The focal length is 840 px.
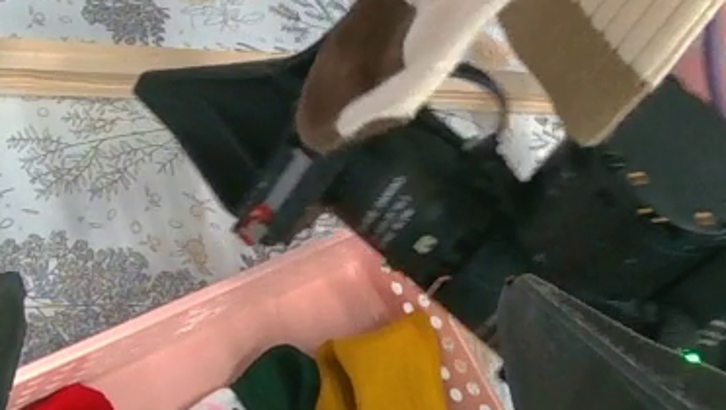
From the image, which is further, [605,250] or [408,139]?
[408,139]

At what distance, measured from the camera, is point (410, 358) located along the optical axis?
492 millimetres

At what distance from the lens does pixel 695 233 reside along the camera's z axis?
0.246m

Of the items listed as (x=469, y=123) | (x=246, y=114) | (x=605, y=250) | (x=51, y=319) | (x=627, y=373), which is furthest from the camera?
(x=469, y=123)

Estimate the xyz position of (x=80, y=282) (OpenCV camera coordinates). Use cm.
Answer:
(-15.4, 4.2, 44.6)

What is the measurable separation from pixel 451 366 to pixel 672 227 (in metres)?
0.290

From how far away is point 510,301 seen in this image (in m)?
0.149

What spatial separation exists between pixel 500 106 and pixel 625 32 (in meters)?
0.467

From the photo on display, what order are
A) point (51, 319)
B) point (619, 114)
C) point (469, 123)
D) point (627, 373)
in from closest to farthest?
point (627, 373), point (619, 114), point (51, 319), point (469, 123)

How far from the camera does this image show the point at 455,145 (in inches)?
12.46

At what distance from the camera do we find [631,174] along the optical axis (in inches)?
9.68

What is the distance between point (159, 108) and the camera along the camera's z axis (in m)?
0.365

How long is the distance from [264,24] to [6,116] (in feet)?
0.665

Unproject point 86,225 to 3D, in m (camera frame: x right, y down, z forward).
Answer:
(-0.156, 0.011, 0.460)

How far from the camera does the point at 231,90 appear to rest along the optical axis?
1.119 ft

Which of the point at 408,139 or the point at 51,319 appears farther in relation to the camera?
the point at 51,319

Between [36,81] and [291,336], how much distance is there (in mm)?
210

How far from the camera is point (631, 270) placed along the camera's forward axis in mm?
267

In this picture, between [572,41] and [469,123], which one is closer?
[572,41]

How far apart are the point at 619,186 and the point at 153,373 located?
0.287 m

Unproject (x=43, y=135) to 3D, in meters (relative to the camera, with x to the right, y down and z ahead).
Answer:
(-0.184, -0.040, 0.467)

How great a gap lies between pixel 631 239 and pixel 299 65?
0.433 feet

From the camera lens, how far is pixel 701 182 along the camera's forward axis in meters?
0.253
